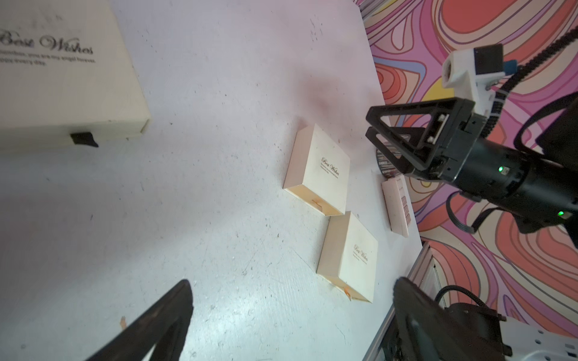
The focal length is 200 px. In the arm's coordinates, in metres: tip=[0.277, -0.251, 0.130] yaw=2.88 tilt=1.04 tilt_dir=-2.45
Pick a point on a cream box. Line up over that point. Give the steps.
Cream box: pixel (73, 98)
Spot straight below the gripper: (196, 271)
Gap right in the image ≈ -0.095 m
Gap up in the image ≈ 0.096 m
Image right, in the arm's axes = (cos(yaw), sin(yaw)) = (cos(2.88), sin(2.88)) = (-0.966, 0.259)
Image up, in the arm's axes = (-sin(yaw), cos(yaw)) = (-0.259, -0.966)
Move = gap right * image right + gap up * image up = -0.095 * (-0.966, 0.259) + 0.096 * (-0.259, -0.966) = (0.067, -0.117) m
Goal = tip + move = (0.277, -0.251) + (0.067, -0.117) = (0.344, -0.368) m
Distance to move = sqrt(0.067^2 + (-0.117)^2) = 0.135 m
Lined up already (within 0.02 m)? 0.135 >= 0.02, so no
